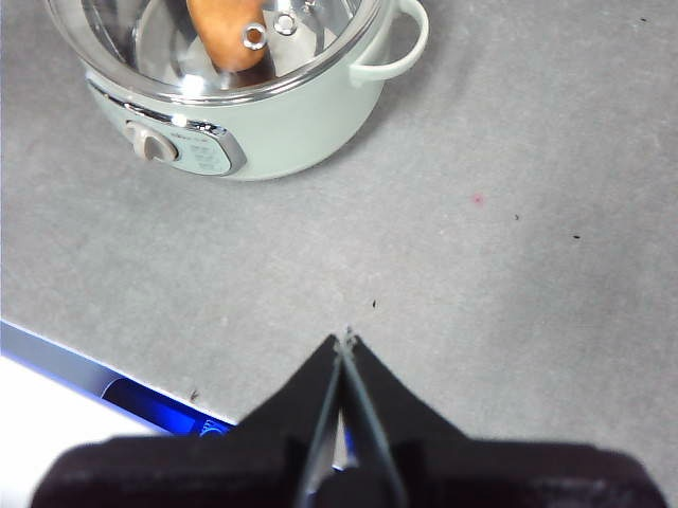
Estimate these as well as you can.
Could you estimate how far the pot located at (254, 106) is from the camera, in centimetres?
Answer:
31 centimetres
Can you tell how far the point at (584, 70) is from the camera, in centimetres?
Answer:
46 centimetres
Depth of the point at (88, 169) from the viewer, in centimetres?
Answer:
44 centimetres
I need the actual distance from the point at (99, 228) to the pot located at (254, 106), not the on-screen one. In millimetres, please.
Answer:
207 millimetres
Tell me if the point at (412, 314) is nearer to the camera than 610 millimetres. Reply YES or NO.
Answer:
YES
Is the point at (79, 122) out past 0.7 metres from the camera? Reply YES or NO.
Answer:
NO
